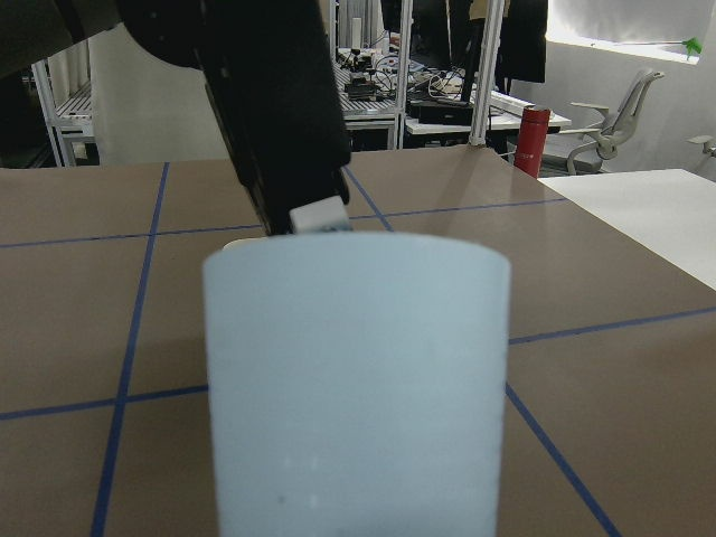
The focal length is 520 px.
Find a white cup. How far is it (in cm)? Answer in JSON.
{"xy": [356, 346], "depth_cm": 13.2}
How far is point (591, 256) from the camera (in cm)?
83.2
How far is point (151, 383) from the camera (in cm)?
55.5
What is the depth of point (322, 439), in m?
0.134
